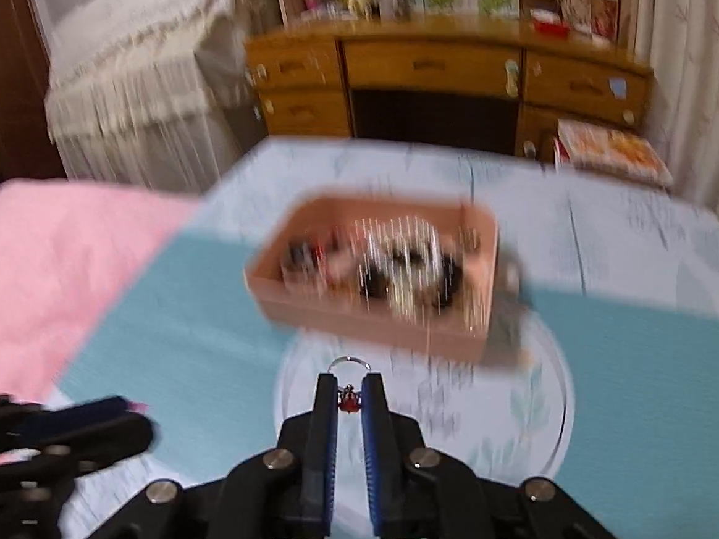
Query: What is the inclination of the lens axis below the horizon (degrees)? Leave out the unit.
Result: 45
